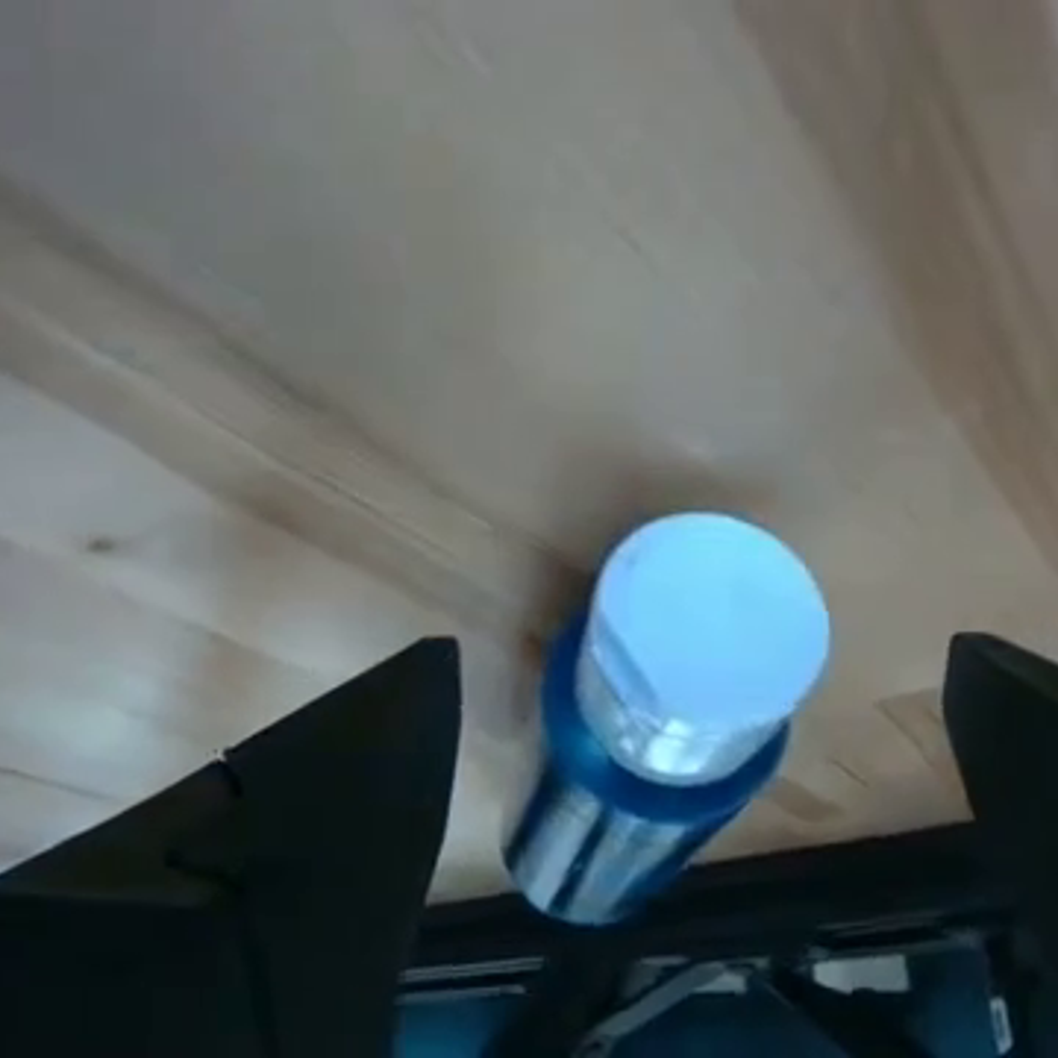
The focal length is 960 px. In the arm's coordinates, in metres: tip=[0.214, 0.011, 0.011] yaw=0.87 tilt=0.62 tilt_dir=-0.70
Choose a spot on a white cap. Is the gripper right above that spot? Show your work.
White cap: at (703, 621)
Spot straight below the gripper: (727, 684)
Gap right in the image ≈ -0.003 m
Gap up in the image ≈ 0.003 m
Image right, in the arm's axes = (cos(yaw), sin(yaw)) = (cos(0.87), sin(0.87)) = (0.645, 0.764)
Image up, in the arm's axes = (-sin(yaw), cos(yaw)) = (-0.764, 0.645)
Move = gap right × image right + gap up × image up = -0.003 × (0.645, 0.764) + 0.003 × (-0.764, 0.645) = (-0.004, 0.000) m
Goal = tip + move = (0.214, 0.011) + (-0.004, 0.000) = (0.210, 0.011) m
Length of the move = √((-0.004)² + 0.000²) = 0.004 m
Lined up (within 0.02 m)? 0.004 < 0.02, so yes
